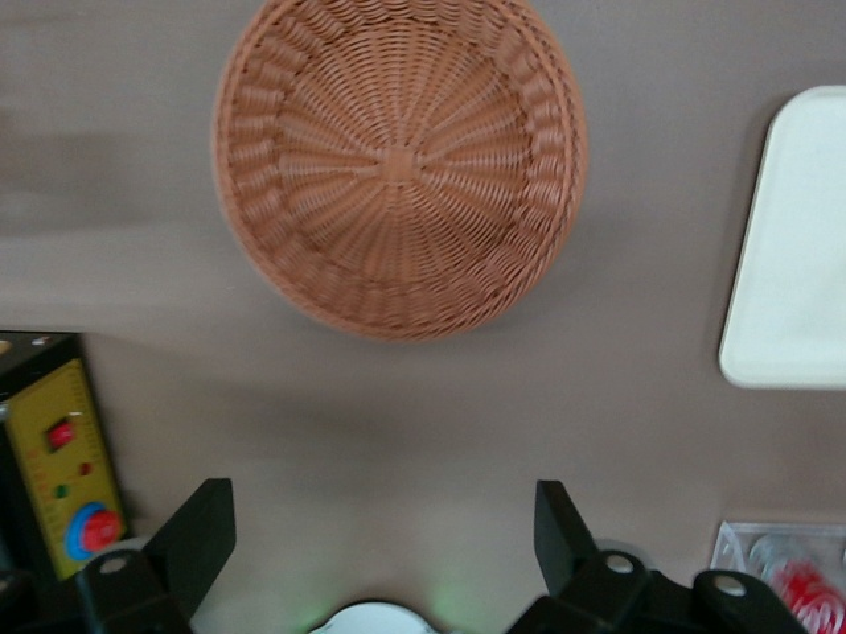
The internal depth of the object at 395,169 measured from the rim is 1.9 inches.
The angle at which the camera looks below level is 69°.
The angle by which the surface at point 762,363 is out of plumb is 89°.
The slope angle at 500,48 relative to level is 55°.
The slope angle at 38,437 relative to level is 90°.
